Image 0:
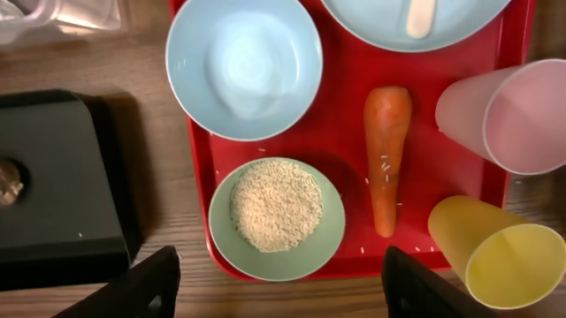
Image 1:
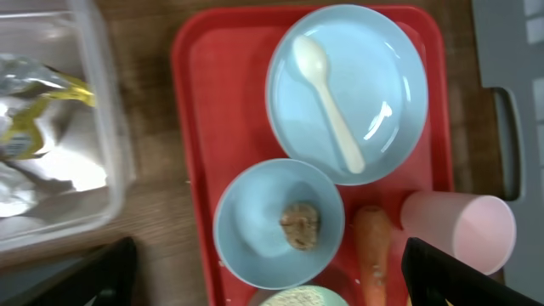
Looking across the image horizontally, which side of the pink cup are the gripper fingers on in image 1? Left.
